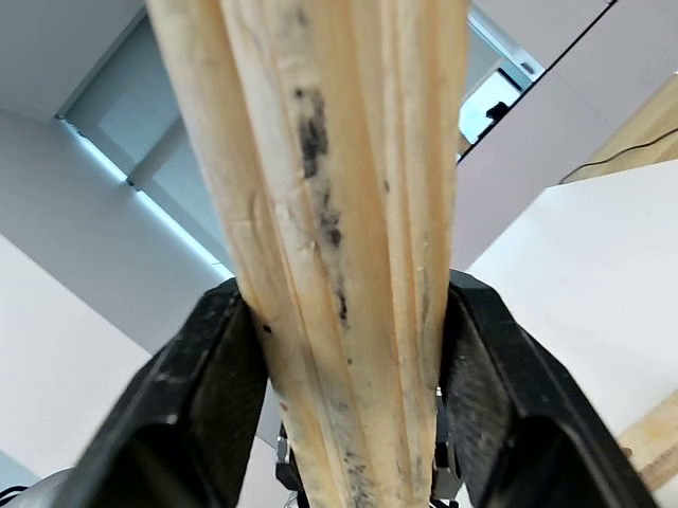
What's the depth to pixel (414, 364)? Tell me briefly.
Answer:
Maybe 7 cm.
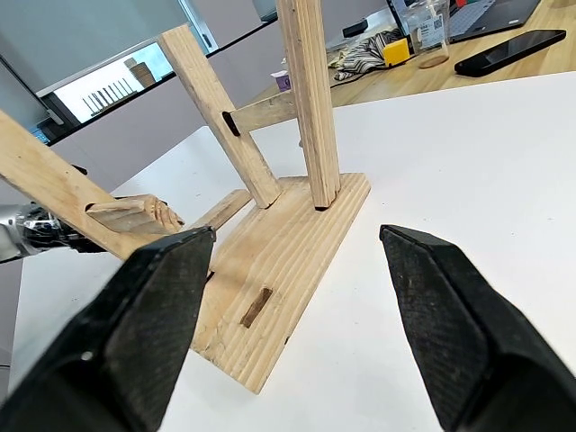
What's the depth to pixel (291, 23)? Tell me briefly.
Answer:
Maybe 20 cm.
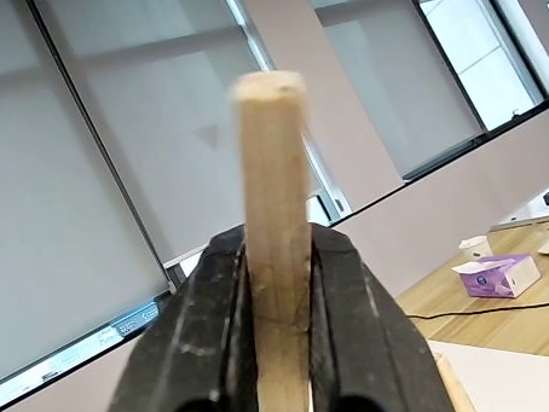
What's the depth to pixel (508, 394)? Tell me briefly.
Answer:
Maybe 49 cm.
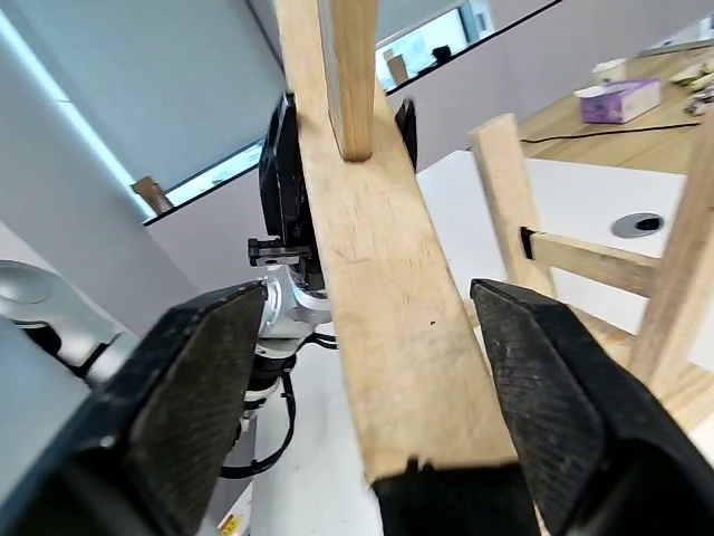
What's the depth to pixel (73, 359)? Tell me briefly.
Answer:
Maybe 30 cm.
